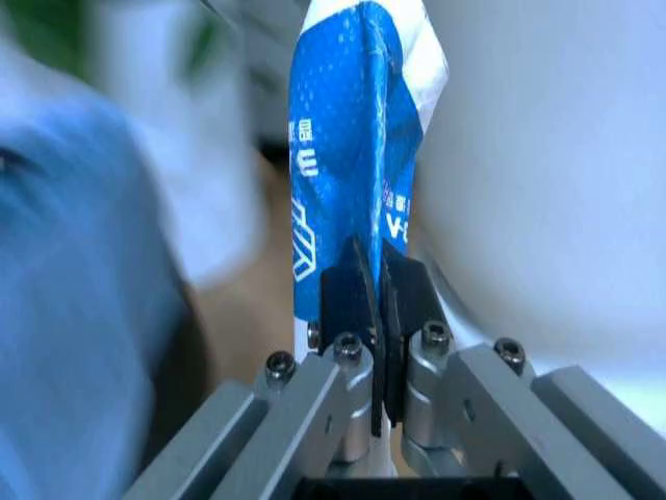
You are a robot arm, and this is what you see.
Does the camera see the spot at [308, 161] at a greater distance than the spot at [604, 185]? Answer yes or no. no
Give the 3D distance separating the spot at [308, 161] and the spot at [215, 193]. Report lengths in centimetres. 55.0 cm
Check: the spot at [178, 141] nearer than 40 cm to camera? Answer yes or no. no
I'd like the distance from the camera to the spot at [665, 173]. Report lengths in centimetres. 21.9 cm
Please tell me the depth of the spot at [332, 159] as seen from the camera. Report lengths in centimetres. 13.5 cm
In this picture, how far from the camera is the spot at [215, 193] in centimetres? 64.5 cm
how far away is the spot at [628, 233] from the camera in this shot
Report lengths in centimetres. 24.3 cm
